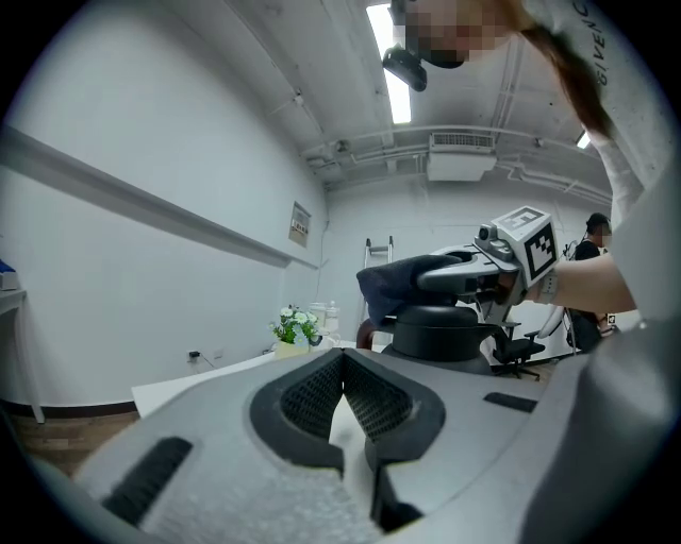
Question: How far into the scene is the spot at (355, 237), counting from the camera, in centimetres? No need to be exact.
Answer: The range from the camera to the spot at (355, 237) is 262 cm.

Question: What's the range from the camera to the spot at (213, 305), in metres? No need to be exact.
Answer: In this image, the depth of the spot at (213, 305) is roughly 1.16 m.

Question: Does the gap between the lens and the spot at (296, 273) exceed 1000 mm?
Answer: Yep

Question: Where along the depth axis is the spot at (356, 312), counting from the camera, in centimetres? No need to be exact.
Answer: The distance from the camera to the spot at (356, 312) is 234 cm.

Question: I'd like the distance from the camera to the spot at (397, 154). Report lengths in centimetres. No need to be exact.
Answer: Measured from the camera, the spot at (397, 154) is 204 cm away.

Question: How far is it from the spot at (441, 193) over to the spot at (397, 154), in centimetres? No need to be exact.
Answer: Going straight from the spot at (441, 193) to the spot at (397, 154) covers 96 cm.

